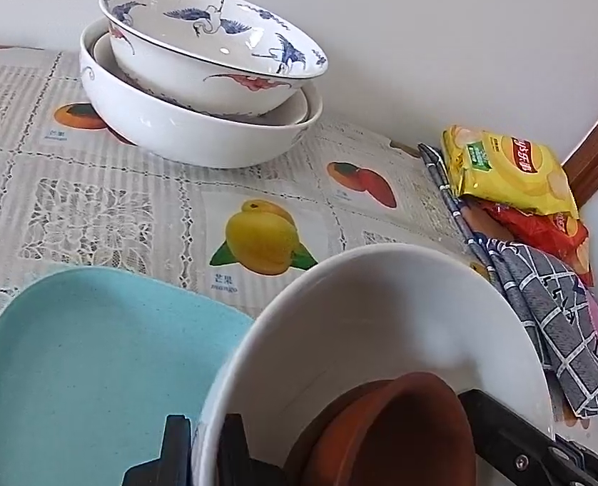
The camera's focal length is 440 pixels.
**Estimate how far from the lens the crane-patterned bowl seen at (210,33) is.
(a) 37.9 centimeters (b) 21.0 centimeters**
a

**What's the camera's distance to the larger white bowl seen at (188,126)?
(a) 39.0 centimeters (b) 26.4 centimeters**
b

**How far is it from the point at (544,480) over to the light blue plate seen at (81,385)?
(a) 19.0 centimeters (b) 34.4 centimeters (c) 10.5 centimeters**
a

**In this picture, how far from the camera is the light blue plate seen at (81,385)?
(a) 34.3 centimeters (b) 17.5 centimeters (c) 67.3 centimeters**
b

**Could you figure out which of the point at (544,480) and the point at (489,296) is farther away?
(a) the point at (489,296) (b) the point at (544,480)**
a

**What is the Euclidean distance between the point at (509,365) and the crane-patterned bowl seen at (210,33)?
(a) 56.9 centimeters (b) 24.2 centimeters (c) 37.1 centimeters**
c

**In this picture, how far from the camera is the point at (148,412)?
(a) 18.3 centimeters (b) 9.0 centimeters (c) 26.1 centimeters (d) 12.9 centimeters**
a

**Using depth, how far is the point at (257,17) from the larger white bowl seen at (188,126)?
(a) 37.3 centimeters (b) 18.2 centimeters**
b

